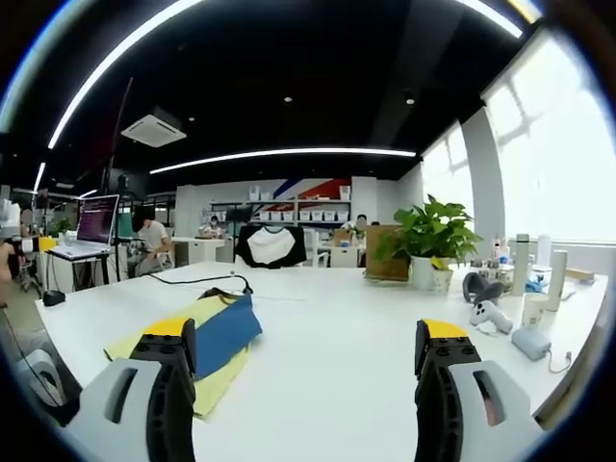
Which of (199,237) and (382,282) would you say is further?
(199,237)

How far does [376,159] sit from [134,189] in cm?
488.8

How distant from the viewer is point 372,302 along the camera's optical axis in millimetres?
573

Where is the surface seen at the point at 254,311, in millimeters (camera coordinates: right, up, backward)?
(-136, -216, -501)

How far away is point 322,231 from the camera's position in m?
5.119

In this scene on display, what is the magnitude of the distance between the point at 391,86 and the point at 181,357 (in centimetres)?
277.5

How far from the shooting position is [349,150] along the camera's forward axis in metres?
3.711

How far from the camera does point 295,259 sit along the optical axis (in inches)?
49.53

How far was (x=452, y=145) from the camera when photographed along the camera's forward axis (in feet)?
8.016

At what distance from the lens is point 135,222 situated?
191.6cm

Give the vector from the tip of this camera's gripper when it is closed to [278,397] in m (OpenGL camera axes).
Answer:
(-0.046, -0.161, -0.066)

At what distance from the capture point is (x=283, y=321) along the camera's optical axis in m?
0.446

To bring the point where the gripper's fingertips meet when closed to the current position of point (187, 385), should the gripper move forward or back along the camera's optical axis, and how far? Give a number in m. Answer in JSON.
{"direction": "back", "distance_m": 0.073}

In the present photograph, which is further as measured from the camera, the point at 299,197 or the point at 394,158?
the point at 299,197

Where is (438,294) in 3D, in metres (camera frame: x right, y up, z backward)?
(0.467, -0.224, -0.578)

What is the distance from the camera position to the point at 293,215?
212.38 inches

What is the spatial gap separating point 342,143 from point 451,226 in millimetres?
3608

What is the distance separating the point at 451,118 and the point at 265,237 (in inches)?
126.44

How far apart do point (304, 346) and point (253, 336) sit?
0.317 feet

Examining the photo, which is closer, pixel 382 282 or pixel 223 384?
pixel 223 384

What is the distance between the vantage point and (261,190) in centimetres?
564.2

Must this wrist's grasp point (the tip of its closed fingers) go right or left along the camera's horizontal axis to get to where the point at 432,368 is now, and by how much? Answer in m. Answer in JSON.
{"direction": "right", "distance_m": 0.040}

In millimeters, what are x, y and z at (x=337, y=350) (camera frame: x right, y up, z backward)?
(58, -219, -320)

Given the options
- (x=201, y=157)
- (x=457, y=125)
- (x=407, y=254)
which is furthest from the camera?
(x=201, y=157)

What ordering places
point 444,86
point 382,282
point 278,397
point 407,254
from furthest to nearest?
point 444,86
point 382,282
point 407,254
point 278,397

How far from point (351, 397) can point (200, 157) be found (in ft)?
16.414

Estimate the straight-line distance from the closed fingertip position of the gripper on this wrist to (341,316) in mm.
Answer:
404
